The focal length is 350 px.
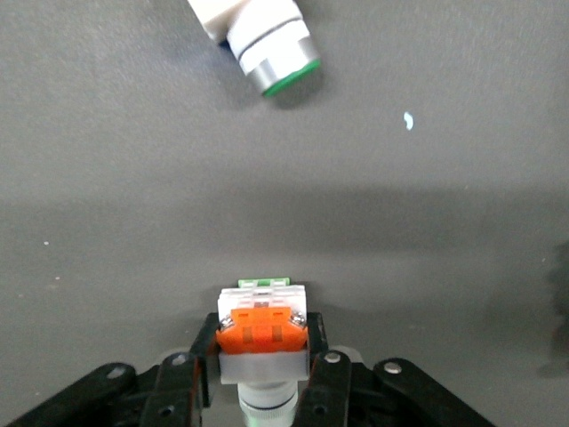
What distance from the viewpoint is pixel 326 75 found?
0.144 meters

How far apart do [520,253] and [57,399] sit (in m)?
0.197

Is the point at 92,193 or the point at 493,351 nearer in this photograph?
the point at 92,193

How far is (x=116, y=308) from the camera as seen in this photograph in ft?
0.542

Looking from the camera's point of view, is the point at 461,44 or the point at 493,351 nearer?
the point at 461,44

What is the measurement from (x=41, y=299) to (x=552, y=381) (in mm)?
269

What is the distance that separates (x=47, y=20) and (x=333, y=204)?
0.449ft

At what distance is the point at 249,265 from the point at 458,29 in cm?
13.6

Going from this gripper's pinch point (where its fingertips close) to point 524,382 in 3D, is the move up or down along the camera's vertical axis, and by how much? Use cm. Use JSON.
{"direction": "down", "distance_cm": 2.9}

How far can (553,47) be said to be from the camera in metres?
0.145

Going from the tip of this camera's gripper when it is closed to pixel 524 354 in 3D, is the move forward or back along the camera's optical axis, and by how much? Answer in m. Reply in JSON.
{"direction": "forward", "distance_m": 0.019}

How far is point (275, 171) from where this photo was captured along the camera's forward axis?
0.153 metres

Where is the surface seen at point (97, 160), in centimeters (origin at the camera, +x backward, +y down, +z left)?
(-14.8, -2.4, 8.2)

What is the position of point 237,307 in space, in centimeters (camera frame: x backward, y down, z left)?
(-14.2, 3.7, 2.0)

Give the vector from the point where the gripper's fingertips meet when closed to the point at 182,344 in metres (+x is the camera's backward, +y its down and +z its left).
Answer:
(-0.008, 0.002, 0.042)

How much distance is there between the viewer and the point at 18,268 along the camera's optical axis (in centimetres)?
15.8

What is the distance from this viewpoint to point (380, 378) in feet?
0.347

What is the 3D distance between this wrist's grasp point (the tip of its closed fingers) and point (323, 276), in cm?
4.4

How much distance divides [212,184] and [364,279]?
85 millimetres

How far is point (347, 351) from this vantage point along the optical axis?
174 mm

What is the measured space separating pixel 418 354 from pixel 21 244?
200 mm

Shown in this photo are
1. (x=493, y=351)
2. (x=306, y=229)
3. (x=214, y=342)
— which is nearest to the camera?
(x=214, y=342)

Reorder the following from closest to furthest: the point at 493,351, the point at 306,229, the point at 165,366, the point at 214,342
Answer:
the point at 165,366 → the point at 214,342 → the point at 306,229 → the point at 493,351

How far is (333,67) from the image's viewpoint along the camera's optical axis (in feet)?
0.469

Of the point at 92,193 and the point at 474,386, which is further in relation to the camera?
the point at 474,386

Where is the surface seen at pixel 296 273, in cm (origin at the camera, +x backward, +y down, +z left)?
(-16.5, 2.7, -0.4)

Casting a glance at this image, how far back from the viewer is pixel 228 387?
179 mm
